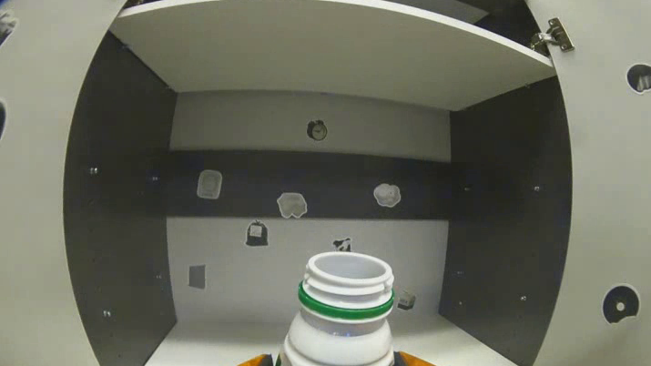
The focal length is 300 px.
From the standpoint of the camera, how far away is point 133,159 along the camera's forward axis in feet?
0.999

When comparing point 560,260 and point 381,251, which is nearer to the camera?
point 560,260

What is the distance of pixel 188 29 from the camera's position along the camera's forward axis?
0.247m

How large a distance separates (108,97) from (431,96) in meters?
0.456

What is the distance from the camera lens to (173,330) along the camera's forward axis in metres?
0.370

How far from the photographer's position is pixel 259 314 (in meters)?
0.431

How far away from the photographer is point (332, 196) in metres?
0.467

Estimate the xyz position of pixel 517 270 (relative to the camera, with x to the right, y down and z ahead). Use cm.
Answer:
(25.6, 12.2, 30.9)

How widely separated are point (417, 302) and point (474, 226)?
198 mm

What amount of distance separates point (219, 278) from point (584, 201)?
1.683ft

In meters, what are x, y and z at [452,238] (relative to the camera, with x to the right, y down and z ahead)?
(0.231, 0.108, 0.486)

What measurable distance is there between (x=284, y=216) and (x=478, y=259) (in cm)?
32.0

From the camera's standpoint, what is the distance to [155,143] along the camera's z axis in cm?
36.9

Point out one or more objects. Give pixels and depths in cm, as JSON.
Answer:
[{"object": "cabinet", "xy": [318, 47], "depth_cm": 31.5}]

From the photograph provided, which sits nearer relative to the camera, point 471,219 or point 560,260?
point 560,260

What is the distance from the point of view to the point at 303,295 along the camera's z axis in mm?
94

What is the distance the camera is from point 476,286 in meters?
0.392

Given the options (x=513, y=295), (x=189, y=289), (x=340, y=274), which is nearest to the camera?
(x=340, y=274)
